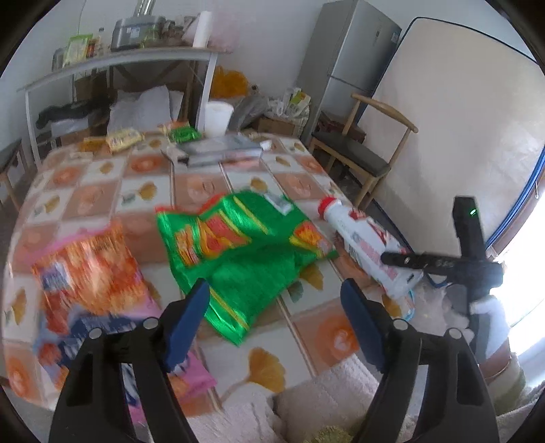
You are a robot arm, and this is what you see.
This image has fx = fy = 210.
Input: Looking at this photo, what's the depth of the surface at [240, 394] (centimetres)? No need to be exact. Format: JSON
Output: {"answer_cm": 14}
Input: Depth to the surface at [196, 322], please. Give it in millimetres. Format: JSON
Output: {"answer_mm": 90}
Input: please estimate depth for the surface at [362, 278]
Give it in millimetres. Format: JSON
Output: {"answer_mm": 278}
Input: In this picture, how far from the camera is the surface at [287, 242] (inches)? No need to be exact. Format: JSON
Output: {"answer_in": 10}
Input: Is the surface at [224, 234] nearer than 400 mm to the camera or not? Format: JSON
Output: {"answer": true}
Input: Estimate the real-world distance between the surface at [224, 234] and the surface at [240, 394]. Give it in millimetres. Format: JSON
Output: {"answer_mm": 179}
